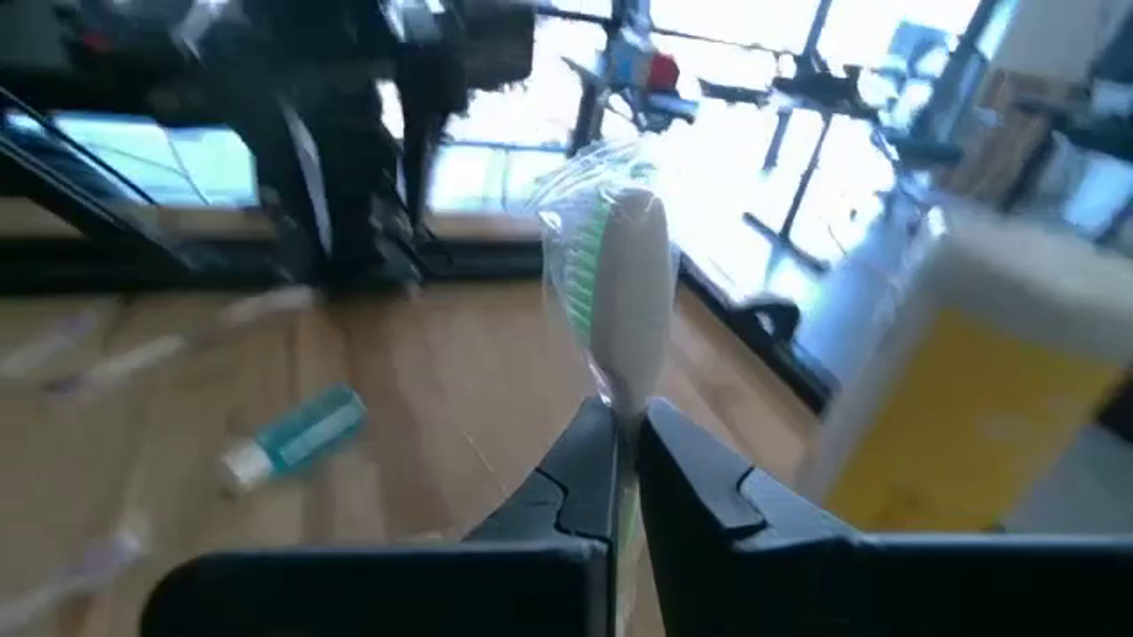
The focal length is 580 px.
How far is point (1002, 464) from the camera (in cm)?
29.3
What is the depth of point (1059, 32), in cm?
343.3
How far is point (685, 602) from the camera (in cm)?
7.1
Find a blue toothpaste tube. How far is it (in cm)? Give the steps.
Position in the image: (308, 432)
Endpoints: (228, 484), (360, 399)
Size in the image = √((360 - 228)² + (484 - 399)²) = 157 px
Real size ≈ 9.2 cm
Distance from the camera = focal length · real size / size in the image = 580 · 9.2 / 157 = 34.0 cm
